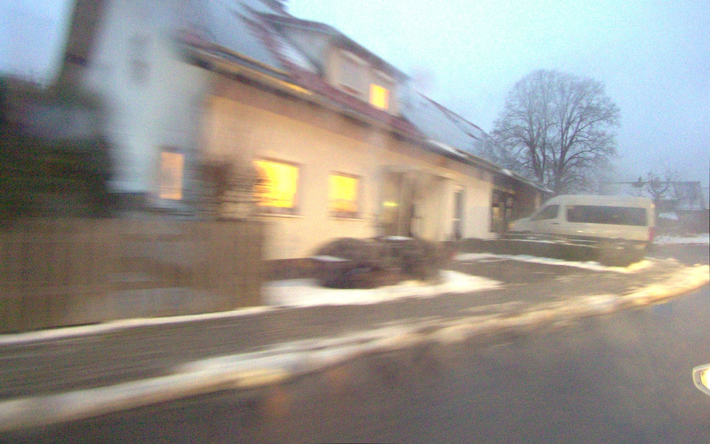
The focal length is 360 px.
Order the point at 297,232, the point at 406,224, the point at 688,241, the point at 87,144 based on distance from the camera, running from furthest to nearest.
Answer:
the point at 688,241 → the point at 406,224 → the point at 297,232 → the point at 87,144

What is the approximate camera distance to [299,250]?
866 cm

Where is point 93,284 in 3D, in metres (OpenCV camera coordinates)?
(-3.13, 0.68, 4.31)

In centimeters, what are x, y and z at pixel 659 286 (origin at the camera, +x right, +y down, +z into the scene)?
(693, 136, 836)

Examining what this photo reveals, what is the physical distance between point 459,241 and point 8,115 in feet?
47.0

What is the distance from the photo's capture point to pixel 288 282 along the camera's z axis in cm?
699

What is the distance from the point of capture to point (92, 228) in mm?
4368

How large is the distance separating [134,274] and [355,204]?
6543mm

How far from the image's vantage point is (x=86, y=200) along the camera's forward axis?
4.81 m

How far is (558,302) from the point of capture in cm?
673

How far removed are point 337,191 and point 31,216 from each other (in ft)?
22.2

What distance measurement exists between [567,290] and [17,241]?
8.85 meters

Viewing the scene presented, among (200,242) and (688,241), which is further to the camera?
(688,241)

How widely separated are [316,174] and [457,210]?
28.9ft

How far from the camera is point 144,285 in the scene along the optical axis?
4.54m

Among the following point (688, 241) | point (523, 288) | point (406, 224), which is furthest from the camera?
point (688, 241)

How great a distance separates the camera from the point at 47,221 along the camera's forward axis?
419 centimetres

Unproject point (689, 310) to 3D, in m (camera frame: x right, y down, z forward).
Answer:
(6.04, 1.51, 6.63)

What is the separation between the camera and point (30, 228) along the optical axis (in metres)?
4.07

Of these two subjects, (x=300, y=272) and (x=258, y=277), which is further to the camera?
(x=300, y=272)

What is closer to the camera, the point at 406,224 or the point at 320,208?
the point at 320,208

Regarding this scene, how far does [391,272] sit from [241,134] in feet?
13.1

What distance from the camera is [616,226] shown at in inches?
629
